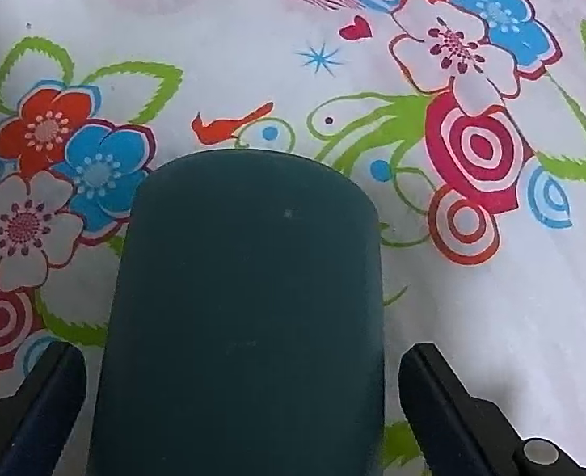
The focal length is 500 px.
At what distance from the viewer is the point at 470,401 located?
93 millimetres

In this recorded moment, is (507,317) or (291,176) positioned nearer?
(291,176)

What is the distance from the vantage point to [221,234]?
99mm

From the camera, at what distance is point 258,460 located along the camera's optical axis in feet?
0.27

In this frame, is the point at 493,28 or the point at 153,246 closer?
the point at 153,246

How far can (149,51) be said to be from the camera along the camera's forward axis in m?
0.18

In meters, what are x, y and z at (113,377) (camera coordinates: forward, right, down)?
(0.093, -0.036, 0.029)

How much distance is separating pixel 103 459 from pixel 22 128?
0.413 ft

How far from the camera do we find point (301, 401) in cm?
8.8

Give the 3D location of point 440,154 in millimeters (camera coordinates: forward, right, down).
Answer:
(182, 57, -31)

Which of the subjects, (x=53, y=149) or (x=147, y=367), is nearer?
(x=147, y=367)

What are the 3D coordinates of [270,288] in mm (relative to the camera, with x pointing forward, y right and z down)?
(95, -4, 10)

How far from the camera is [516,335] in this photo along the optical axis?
0.16m

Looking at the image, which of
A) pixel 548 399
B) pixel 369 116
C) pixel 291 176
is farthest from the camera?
pixel 369 116

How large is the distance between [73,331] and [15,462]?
69 millimetres

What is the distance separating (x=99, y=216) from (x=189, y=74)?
0.215 feet

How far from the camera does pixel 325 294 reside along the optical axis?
0.10m

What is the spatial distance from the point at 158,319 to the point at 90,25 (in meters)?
0.15

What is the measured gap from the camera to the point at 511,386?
15.2 cm

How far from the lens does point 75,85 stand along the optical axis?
16.8 cm

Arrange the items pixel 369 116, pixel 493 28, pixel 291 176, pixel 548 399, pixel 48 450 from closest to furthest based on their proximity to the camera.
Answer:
pixel 48 450
pixel 291 176
pixel 548 399
pixel 369 116
pixel 493 28

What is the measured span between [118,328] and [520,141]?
0.571 feet

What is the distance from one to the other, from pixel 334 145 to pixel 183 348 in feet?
0.35
